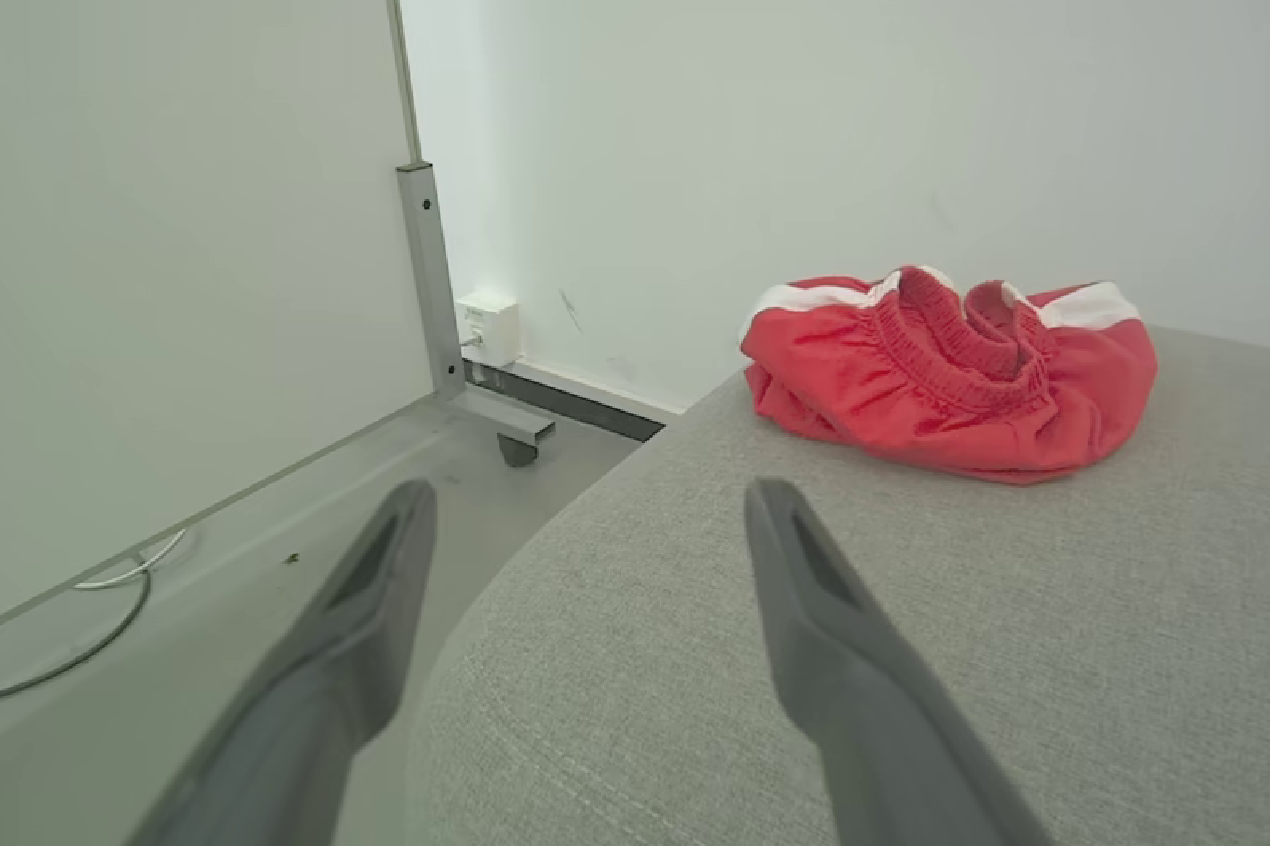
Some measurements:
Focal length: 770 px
[request] If the photo were rotated 360 degrees, which side would the grey cushion located at (1250, 630) end up on, right or left?
[reply] right
[request] Would shoving the grey cushion located at (1250, 630) rightward bring it closer to the middle of the picture?
[reply] no
